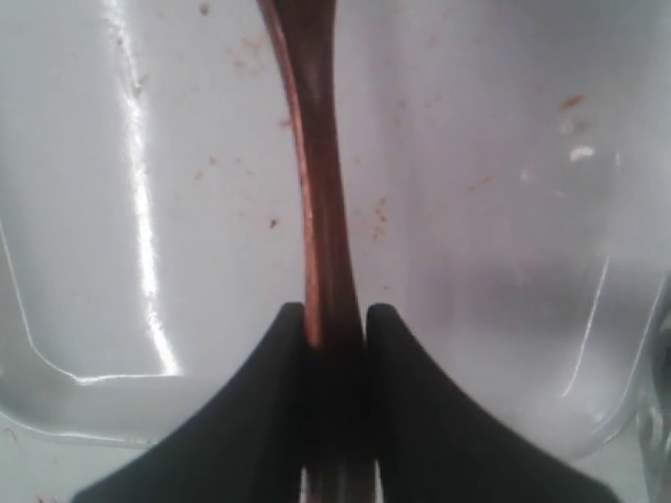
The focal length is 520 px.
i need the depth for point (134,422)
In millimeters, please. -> It's about 163 mm away.
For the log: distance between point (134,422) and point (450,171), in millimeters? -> approx 123 mm
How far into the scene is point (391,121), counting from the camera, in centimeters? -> About 12.6 cm.
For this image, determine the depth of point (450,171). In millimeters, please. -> About 129 mm from the camera.
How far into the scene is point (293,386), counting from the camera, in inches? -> Roughly 3.4 in.
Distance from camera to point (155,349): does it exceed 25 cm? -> No.
